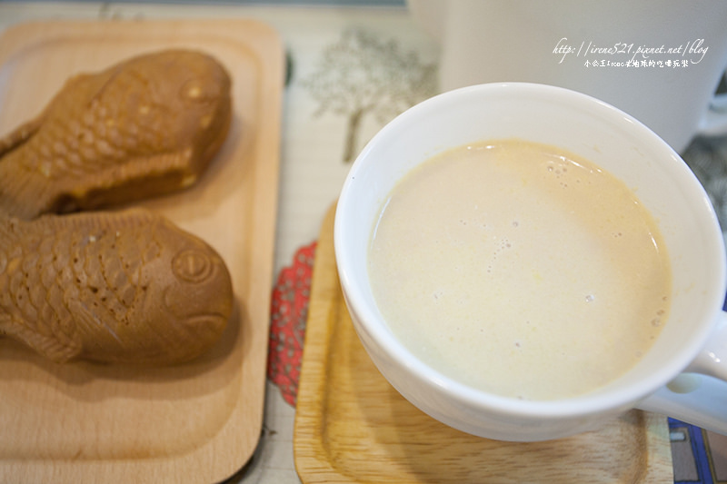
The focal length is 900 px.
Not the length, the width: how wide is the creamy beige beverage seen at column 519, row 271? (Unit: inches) 3.1 in
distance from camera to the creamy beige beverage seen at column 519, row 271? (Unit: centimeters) 23.7 cm
